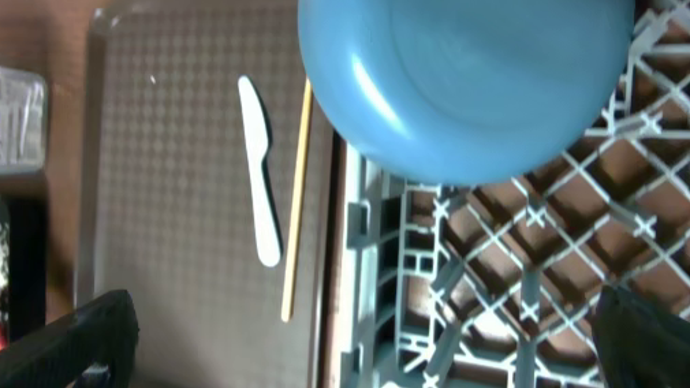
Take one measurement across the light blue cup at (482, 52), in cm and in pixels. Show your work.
Actual size ≈ 17.9 cm
Opposite edges: (302, 52), (626, 52)
Size in the image = 626 − 302 = 324 px
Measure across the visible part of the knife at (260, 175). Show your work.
Actual size ≈ 17.3 cm
Opposite edges: (249, 79), (271, 267)
Size in the image = √((271 − 249)² + (267 − 79)²) = 189 px
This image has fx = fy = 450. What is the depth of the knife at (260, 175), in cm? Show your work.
Distance = focal length × actual size ÷ size in the image = 450 × 17.3 ÷ 189 = 41.2 cm
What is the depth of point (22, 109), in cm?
48.0
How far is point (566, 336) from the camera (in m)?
0.32
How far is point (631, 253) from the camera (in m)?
0.31
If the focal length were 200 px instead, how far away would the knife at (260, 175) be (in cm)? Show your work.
Distance = focal length × actual size ÷ size in the image = 200 × 17.3 ÷ 189 = 18.3 cm
